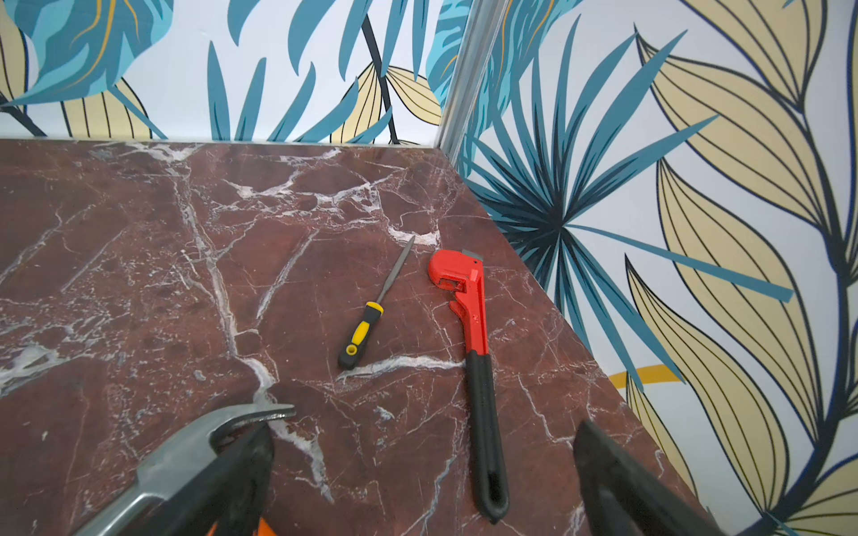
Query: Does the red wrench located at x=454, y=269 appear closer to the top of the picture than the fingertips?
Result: Yes.
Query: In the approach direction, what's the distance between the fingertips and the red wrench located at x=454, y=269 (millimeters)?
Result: 219 mm.
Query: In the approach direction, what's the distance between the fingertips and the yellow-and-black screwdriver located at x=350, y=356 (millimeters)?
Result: 119 mm.
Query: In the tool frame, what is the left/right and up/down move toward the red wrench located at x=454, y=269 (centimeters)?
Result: Right by 3.2 cm and down by 5.8 cm.
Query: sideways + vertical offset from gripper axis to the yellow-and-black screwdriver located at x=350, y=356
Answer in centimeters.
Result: Left by 5.8 cm and down by 7.8 cm.
